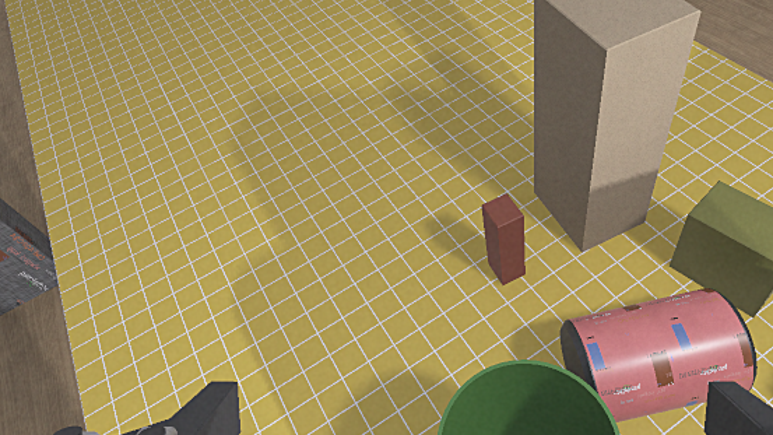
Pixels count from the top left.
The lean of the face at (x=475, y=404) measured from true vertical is 3 deg.
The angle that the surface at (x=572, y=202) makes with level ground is 90 deg.
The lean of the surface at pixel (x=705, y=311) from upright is 77 deg.
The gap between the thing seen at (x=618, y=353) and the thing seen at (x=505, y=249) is 7 centimetres.
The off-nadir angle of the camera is 40 deg.
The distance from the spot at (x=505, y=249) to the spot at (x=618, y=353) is 12 centimetres.
